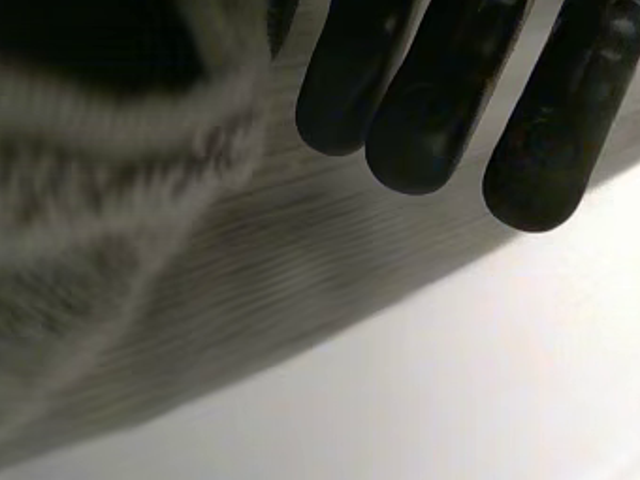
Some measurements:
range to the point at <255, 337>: 191 millimetres
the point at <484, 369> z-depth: 246 millimetres
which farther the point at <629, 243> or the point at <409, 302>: the point at <629, 243>
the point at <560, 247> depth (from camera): 269 millimetres
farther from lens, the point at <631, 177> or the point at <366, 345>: the point at <631, 177>
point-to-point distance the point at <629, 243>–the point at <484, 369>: 94 millimetres
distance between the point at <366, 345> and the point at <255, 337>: 38 millimetres
